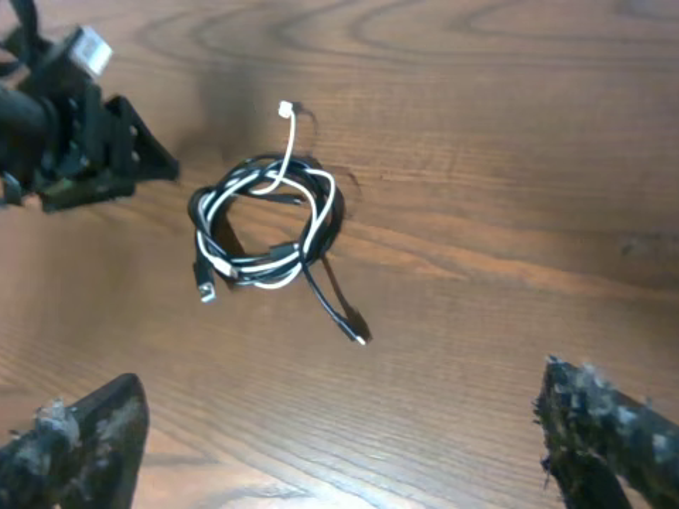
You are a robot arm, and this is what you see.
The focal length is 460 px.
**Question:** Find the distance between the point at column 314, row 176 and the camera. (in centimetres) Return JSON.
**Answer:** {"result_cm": 40.4}

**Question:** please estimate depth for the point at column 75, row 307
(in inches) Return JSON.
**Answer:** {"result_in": 18.1}

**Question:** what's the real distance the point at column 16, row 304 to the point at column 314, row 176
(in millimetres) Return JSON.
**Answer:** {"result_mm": 360}

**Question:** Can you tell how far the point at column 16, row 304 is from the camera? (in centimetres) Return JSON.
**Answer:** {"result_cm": 48.7}

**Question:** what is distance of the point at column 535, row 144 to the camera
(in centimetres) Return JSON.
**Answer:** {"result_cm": 37.1}

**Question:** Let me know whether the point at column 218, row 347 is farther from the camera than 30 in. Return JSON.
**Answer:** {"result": false}

